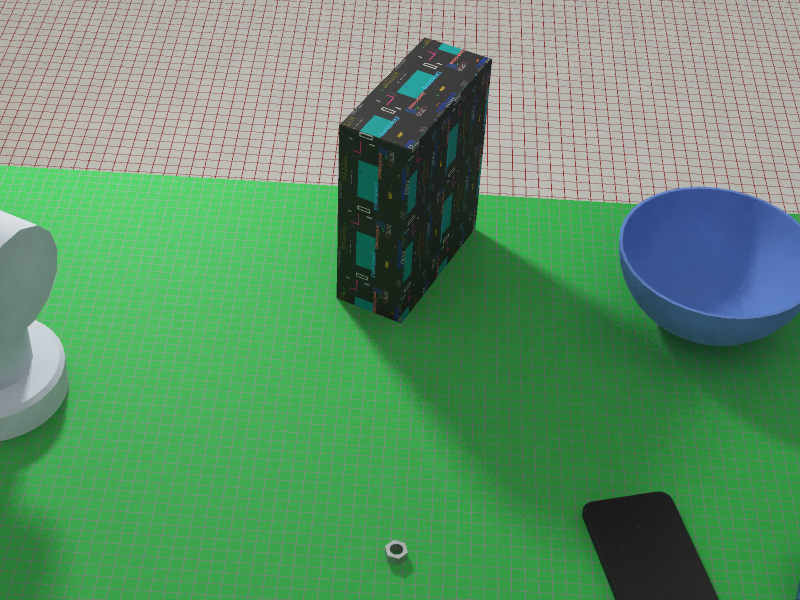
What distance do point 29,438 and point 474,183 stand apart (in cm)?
46.7

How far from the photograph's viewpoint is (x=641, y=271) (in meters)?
1.34

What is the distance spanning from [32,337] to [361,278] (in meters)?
0.29

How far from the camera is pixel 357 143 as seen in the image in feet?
3.92

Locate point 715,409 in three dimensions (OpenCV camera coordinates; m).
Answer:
(0.272, 0.094, 1.242)

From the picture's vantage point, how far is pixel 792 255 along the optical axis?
1320 millimetres

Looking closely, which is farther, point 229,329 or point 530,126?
point 530,126

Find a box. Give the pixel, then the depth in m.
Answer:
(410,177), 1.191 m

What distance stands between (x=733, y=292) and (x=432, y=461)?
0.36m

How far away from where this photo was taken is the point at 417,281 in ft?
4.27

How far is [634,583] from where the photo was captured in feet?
3.59

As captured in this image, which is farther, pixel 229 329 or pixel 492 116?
pixel 492 116

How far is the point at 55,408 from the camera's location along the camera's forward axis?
1.20 meters

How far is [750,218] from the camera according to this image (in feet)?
4.42

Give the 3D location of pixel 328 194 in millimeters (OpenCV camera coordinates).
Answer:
(-71, -105, 1435)

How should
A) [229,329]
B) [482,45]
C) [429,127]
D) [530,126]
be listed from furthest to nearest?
1. [482,45]
2. [530,126]
3. [229,329]
4. [429,127]

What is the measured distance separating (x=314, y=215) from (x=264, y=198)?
0.06 m

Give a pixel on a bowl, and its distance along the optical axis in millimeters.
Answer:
[712, 264], 1363 millimeters

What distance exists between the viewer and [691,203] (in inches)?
53.28
